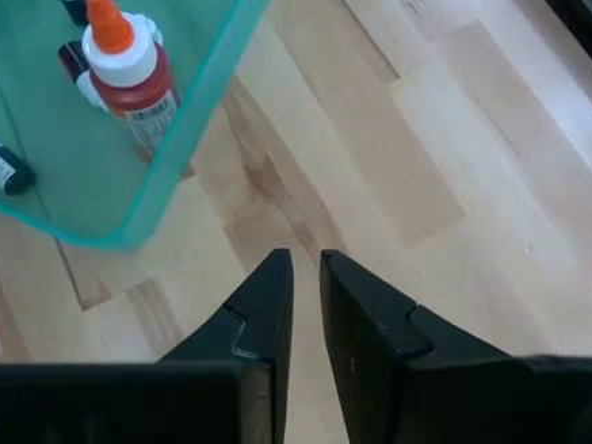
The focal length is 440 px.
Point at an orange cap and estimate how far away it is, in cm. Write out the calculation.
Location: (113, 29)
Opposite edges: (92, 27), (121, 13)
Apparent size = sqrt((121 - 92)^2 + (27 - 13)^2) = 32 px
True size ≈ 1.2 cm
Distance = focal length * true size / apparent size = 440 * 1.2 / 32 = 16.5 cm
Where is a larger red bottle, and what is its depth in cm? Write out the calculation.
Location: (130, 77)
Opposite edges: (92, 84), (165, 56)
Apparent size = sqrt((165 - 92)^2 + (84 - 56)^2) = 78 px
True size ≈ 3.3 cm
Distance = focal length * true size / apparent size = 440 * 3.3 / 78 = 18.6 cm
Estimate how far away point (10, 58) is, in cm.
27.9
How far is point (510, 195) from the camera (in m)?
0.266
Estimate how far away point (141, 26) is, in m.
0.177
